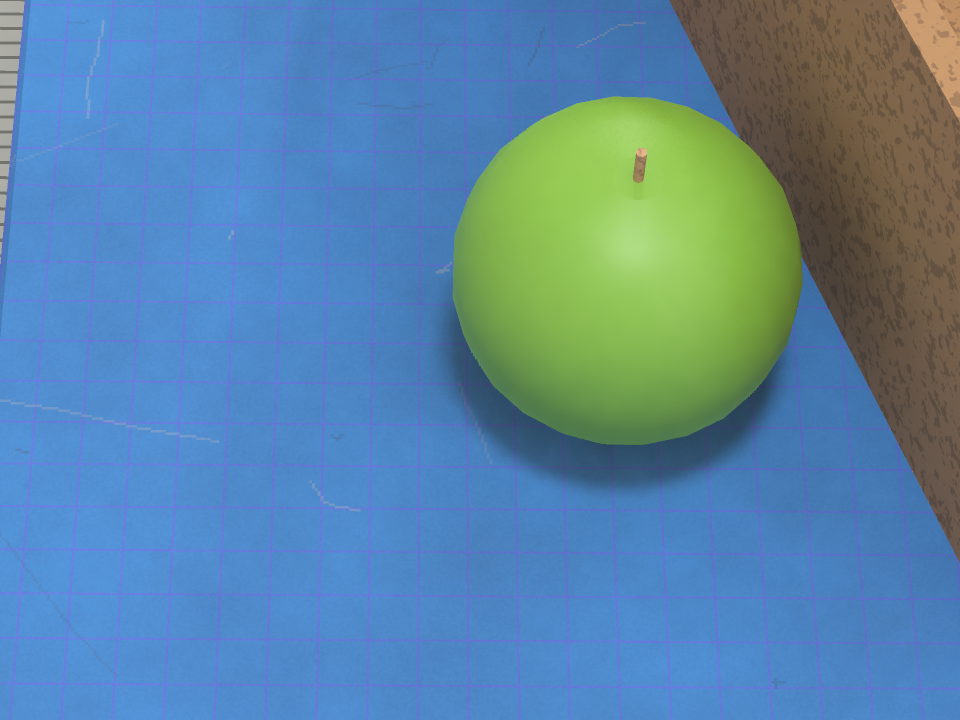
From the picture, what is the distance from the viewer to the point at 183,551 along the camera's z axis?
71.5cm

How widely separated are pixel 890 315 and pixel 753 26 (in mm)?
86

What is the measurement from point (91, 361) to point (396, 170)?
96mm

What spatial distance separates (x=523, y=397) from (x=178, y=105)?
0.145 m

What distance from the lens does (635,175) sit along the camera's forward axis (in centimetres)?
67.9

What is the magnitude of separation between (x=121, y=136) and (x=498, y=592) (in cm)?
16.5

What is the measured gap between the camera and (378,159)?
77.7 cm

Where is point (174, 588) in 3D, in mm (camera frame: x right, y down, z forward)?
(-73, 54, 710)

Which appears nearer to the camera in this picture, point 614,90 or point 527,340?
point 527,340

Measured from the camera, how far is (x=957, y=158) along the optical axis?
0.647 m

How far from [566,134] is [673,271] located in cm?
4.4

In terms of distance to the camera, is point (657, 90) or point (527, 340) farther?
point (657, 90)

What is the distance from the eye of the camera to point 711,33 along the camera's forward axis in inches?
30.78

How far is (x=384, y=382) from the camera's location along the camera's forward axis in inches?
29.20

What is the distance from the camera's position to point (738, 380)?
0.693m

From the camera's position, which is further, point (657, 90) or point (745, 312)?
point (657, 90)

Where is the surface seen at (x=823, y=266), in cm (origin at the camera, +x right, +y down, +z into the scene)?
(8.6, -2.4, 75.1)

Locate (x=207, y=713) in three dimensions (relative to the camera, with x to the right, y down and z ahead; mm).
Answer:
(-63, 82, 693)

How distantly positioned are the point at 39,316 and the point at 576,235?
0.497 ft

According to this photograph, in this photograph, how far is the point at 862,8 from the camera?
2.213 ft

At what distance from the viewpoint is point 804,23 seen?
28.07 inches
